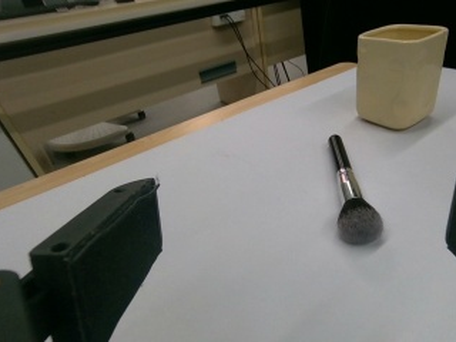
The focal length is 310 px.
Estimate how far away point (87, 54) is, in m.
1.194
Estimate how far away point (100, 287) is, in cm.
6.5
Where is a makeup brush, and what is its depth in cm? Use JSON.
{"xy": [359, 220], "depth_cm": 23.7}
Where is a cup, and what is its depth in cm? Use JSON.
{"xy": [399, 49], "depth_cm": 33.3}
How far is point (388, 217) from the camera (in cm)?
26.8
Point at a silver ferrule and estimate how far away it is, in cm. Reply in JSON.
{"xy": [346, 181], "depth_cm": 28.9}
